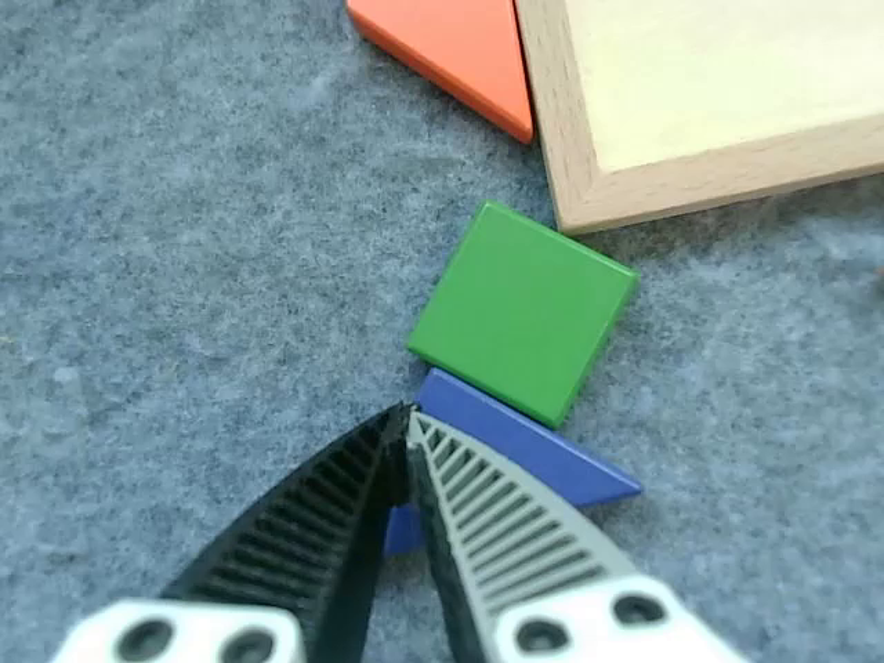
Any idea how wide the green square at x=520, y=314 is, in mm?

I'd estimate 34 millimetres.

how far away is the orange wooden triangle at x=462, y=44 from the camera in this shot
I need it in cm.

It's 13.1 centimetres away.

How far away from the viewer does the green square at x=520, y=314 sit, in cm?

The green square at x=520, y=314 sits about 12.5 centimetres away.

